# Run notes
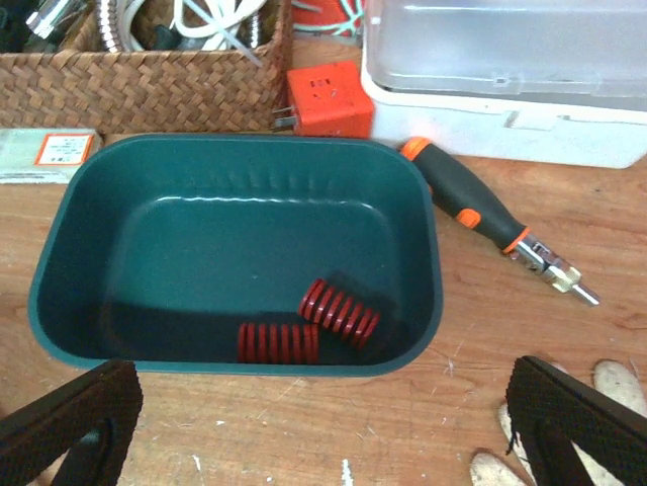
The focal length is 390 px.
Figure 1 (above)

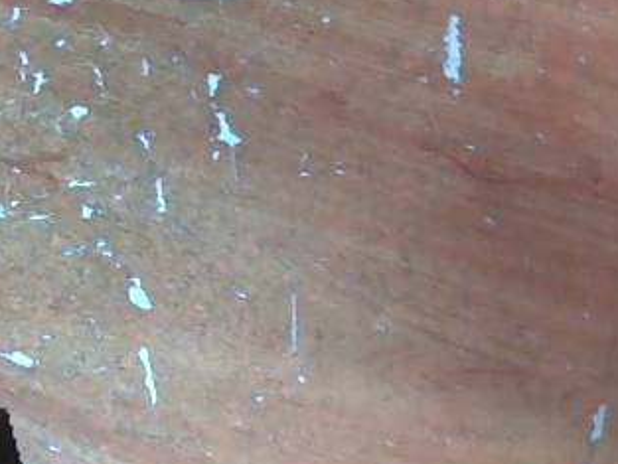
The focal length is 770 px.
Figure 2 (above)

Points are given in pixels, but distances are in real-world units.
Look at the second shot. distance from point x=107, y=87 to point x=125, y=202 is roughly 1.8 in
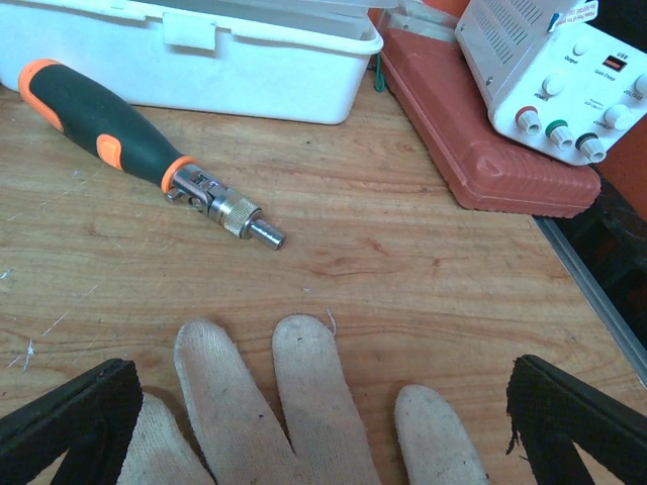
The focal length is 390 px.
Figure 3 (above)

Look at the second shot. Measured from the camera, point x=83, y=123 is 11.4 in away.
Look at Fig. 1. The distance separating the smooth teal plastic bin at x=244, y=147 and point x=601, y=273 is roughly 11.8 in.
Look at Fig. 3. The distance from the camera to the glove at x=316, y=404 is 6.4 in.
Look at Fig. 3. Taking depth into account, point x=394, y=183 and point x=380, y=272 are 3.5 in apart.
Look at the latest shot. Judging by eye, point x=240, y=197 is 8.6 in from the camera.
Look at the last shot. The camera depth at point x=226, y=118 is 11.8 in.
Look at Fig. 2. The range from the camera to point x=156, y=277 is 10.7 in.
